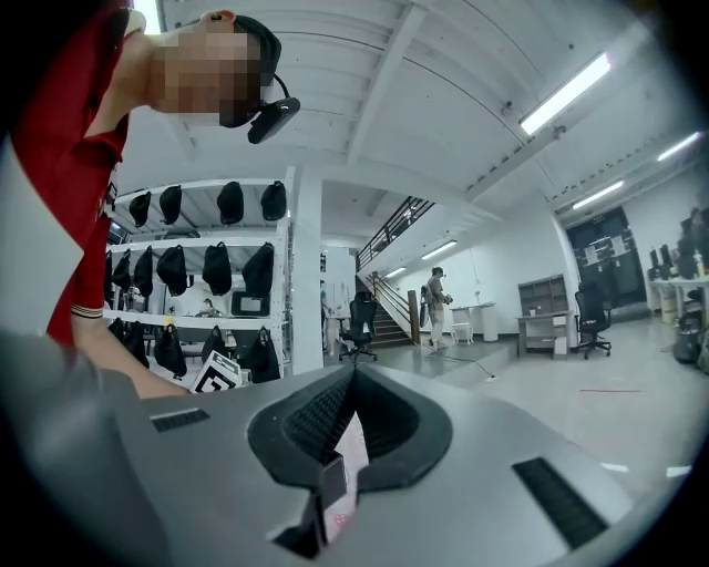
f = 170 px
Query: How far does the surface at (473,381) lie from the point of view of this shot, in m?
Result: Around 1.72 m.
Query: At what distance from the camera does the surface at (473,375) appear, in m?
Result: Around 1.75 m.
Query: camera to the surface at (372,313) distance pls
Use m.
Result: Around 2.73 m.
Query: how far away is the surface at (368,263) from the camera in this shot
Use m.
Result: Around 5.51 m.
